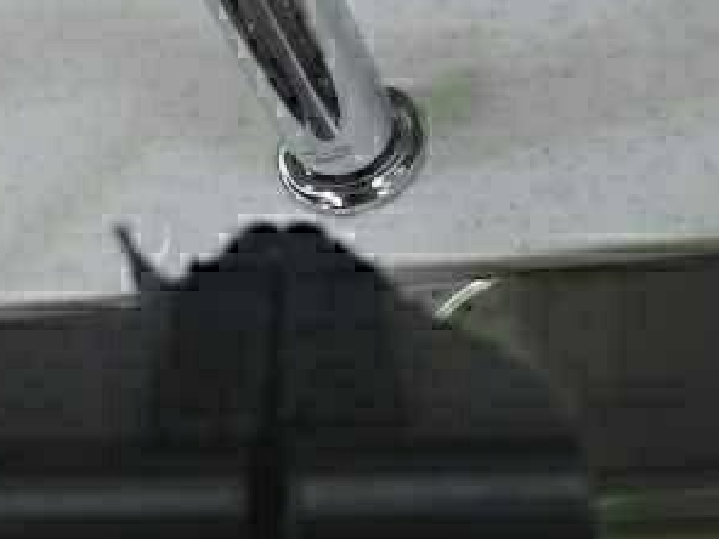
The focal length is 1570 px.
* **closer one (point <489, 176>, point <37, 6>):** Point <489, 176>
* **point <275, 195> distance from viewpoint:** 53.8 cm
* **depth to point <61, 190>:** 57.6 cm
* **more distant: point <161, 120> or point <343, 35>:** Point <161, 120>
* **point <236, 117> depth estimate:** 56.5 cm
* **Distance (point <343, 35>, point <275, 195>):** 7.7 cm
